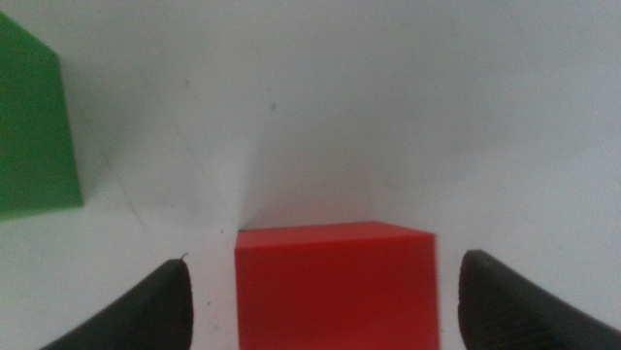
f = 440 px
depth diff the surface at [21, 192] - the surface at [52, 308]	-3.3 cm
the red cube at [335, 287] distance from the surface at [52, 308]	10.0 cm
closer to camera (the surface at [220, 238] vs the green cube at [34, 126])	the green cube at [34, 126]
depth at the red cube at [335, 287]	10.9 cm
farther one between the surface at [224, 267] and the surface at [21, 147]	the surface at [224, 267]
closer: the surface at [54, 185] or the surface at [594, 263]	the surface at [54, 185]
